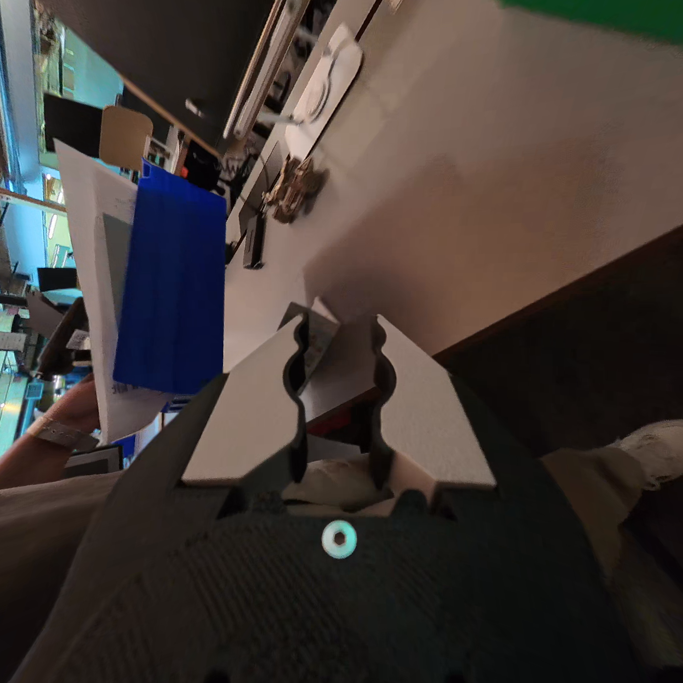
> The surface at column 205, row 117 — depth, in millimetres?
516 mm
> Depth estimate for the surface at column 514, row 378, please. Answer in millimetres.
903 mm
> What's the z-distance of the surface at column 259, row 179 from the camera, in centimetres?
78.6 cm
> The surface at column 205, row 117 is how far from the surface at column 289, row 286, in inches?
13.0 in
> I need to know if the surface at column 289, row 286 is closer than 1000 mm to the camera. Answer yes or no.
yes
